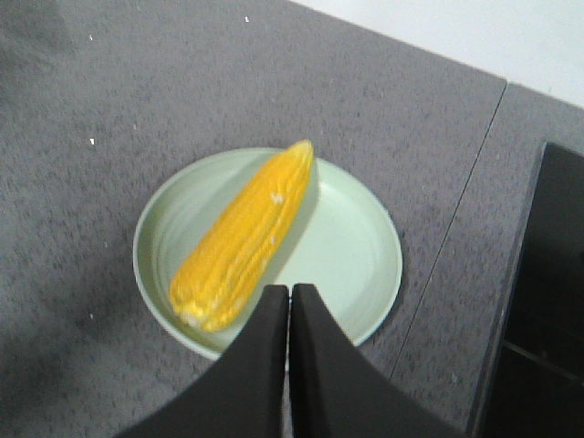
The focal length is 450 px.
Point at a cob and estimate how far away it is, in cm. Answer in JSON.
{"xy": [245, 235], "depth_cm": 30.9}
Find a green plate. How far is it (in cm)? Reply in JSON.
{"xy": [356, 237], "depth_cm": 36.6}
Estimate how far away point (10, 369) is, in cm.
27.9
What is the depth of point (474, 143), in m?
0.479
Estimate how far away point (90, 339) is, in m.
0.297
